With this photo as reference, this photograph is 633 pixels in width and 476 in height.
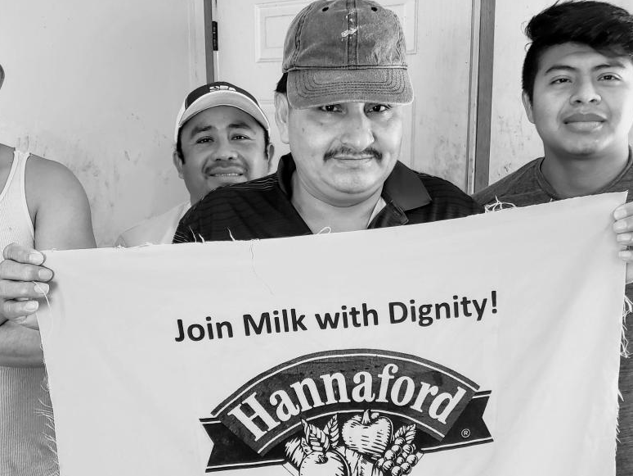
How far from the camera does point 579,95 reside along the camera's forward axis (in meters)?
1.44

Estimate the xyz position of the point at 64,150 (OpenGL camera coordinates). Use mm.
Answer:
(-931, 321, -2484)

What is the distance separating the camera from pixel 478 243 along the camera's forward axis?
3.82 ft

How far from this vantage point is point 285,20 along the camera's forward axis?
2920mm

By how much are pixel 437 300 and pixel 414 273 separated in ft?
0.21

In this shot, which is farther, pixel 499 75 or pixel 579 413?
pixel 499 75

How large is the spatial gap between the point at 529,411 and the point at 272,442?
461 mm

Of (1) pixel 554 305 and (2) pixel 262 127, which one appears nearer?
(1) pixel 554 305

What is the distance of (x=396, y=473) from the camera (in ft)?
3.82

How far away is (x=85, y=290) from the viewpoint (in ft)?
3.62

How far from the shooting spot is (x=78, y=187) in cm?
140

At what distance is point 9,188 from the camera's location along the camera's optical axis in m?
1.34

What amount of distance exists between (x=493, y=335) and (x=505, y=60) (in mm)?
1564

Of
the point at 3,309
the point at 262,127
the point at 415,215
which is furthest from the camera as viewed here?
the point at 262,127

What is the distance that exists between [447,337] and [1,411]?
890 millimetres

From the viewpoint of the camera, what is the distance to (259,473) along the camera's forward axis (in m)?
1.15

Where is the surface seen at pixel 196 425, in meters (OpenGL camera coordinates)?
(-0.21, -0.32, -1.14)

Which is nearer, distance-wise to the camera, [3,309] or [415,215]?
[3,309]

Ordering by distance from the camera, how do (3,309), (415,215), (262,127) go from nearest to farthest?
(3,309), (415,215), (262,127)

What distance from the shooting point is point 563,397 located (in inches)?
47.0

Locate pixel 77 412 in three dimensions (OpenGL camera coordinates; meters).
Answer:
(-0.41, -0.30, -1.12)

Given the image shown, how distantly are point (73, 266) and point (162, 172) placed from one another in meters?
1.96

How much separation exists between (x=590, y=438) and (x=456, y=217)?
469mm
